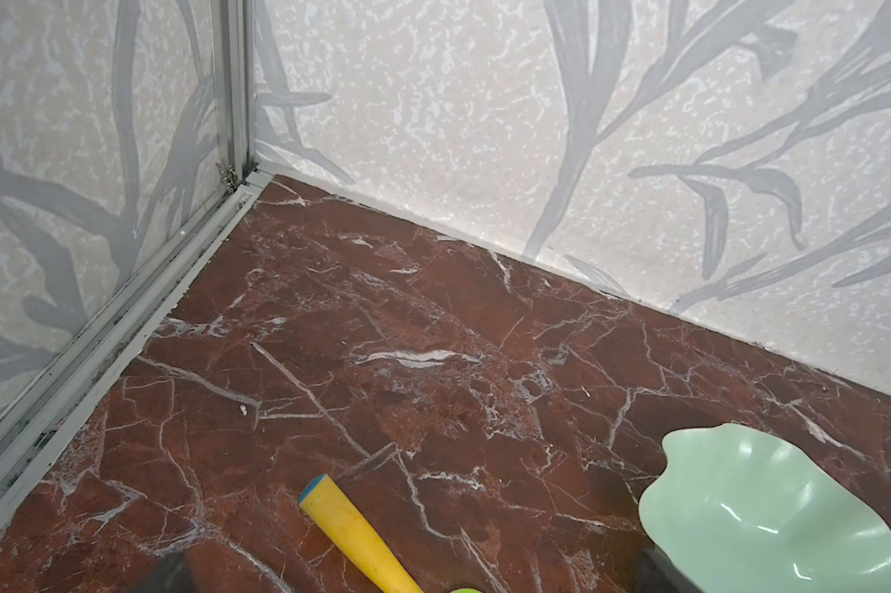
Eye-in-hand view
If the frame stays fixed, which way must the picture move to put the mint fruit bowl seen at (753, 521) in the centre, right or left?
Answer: Left.
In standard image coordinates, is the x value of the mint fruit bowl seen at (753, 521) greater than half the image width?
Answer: Yes.
